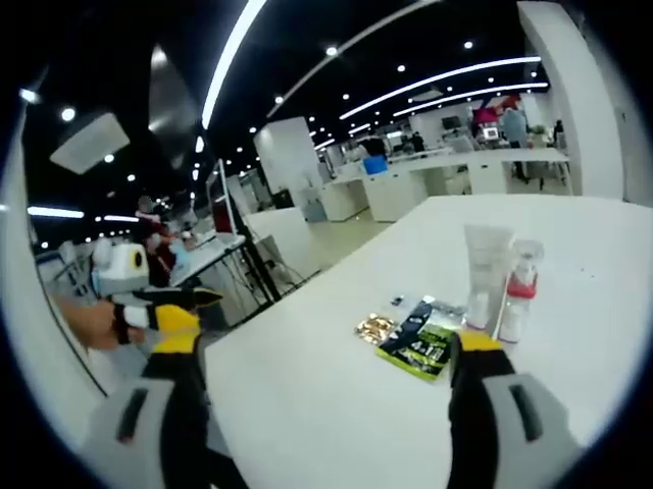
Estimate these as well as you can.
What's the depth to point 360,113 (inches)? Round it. 199 in
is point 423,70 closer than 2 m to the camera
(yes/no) no
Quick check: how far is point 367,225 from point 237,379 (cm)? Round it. 297 cm
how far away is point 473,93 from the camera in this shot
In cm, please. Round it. 375 cm
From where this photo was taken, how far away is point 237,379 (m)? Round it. 0.32 m
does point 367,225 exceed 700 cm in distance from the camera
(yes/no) no
